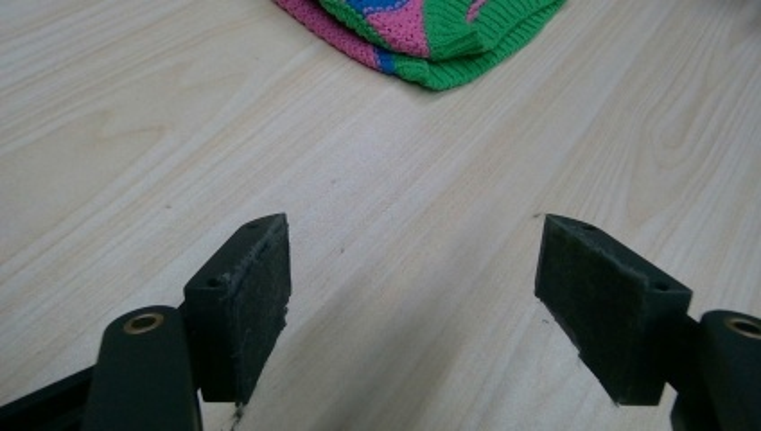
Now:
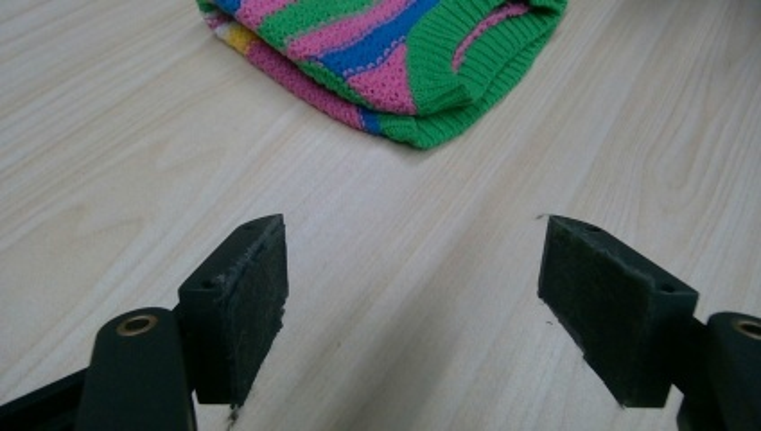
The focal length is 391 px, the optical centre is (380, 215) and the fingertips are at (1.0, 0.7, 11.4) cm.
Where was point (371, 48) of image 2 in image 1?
out of view
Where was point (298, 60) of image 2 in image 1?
out of view
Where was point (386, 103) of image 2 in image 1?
[402, 42]
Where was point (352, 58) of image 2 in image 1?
out of view
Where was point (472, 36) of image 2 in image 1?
out of view
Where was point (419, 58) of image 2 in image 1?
[435, 7]
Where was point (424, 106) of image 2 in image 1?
[437, 50]
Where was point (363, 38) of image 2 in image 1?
out of view
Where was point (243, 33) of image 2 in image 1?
out of view
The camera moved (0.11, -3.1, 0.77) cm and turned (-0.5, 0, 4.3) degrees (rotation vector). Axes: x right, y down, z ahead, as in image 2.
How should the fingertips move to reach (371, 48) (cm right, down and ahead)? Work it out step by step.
Same point in image 1: out of view, so can't triangulate
Depth ≈ 17.2 cm
Right of the camera = (x − centre x) × depth / focal length = (371 − 380) × 17.2 / 391 = -0.4 cm
Down from the camera = (y − centre y) × depth / focal length = (48 − 215) × 17.2 / 391 = -7.3 cm
Offset = (right, down, depth) − fingertips = (-0.4, -7.3, 17.2) − (1.0, 0.7, 11.4) = (-1.4, -8.0, 5.8) cm
If I closed now, would that point be between the fingertips? no
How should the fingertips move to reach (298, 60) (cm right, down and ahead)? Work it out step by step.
Same point in image 1: out of view, so can't triangulate
Depth ≈ 16.2 cm
Right of the camera = (x − centre x) × depth / focal length = (298 − 380) × 16.2 / 391 = -3.4 cm
Down from the camera = (y − centre y) × depth / focal length = (60 − 215) × 16.2 / 391 = -6.4 cm
Offset = (right, down, depth) − fingertips = (-3.4, -6.4, 16.2) − (1.0, 0.7, 11.4) = (-4.4, -7.1, 4.8) cm
If I closed now, would that point be between the fingertips? no
